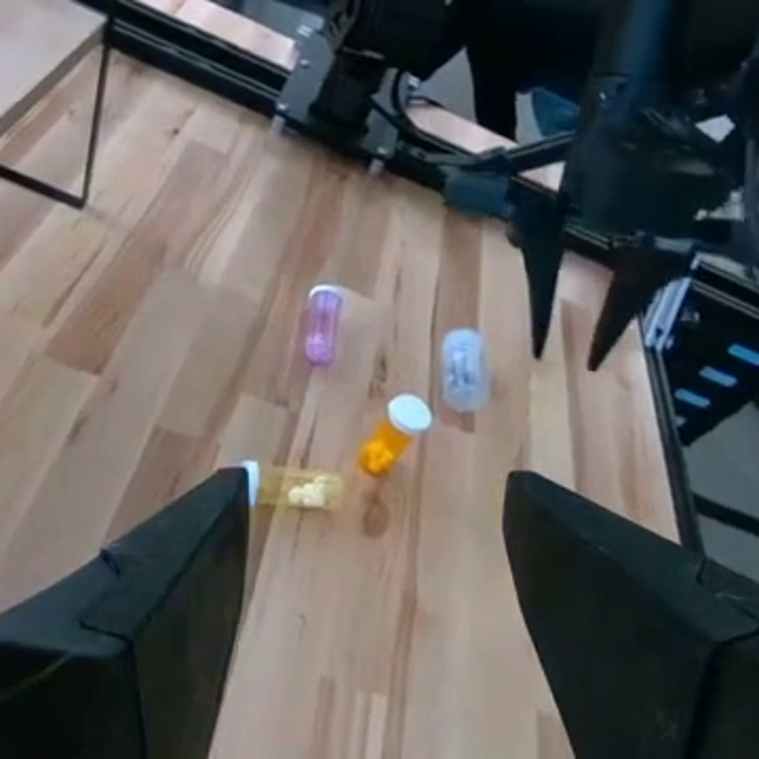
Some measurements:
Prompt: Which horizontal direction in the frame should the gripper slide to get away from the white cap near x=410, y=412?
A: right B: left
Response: B

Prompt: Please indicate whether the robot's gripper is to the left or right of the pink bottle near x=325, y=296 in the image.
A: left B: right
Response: B

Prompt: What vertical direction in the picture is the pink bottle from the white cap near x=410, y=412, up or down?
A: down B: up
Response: B

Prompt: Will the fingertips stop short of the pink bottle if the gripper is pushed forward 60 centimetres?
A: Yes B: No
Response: B

